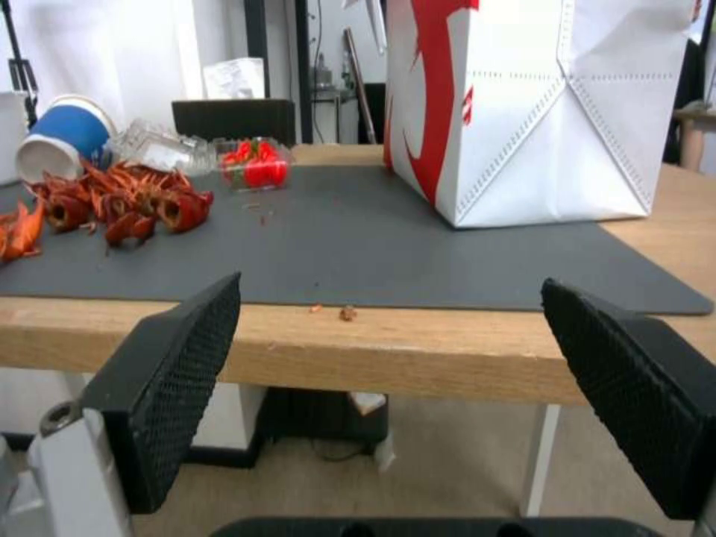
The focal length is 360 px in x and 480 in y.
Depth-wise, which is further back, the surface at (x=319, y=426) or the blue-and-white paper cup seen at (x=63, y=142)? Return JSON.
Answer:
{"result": "surface at (x=319, y=426)"}
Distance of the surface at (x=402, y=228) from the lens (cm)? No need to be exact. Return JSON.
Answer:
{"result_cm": 32}
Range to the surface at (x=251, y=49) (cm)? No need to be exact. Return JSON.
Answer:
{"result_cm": 92}
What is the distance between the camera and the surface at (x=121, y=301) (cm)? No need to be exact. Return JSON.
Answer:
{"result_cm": 23}
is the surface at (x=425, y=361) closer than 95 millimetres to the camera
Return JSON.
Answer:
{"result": false}
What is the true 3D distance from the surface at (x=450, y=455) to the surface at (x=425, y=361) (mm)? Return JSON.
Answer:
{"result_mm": 1130}
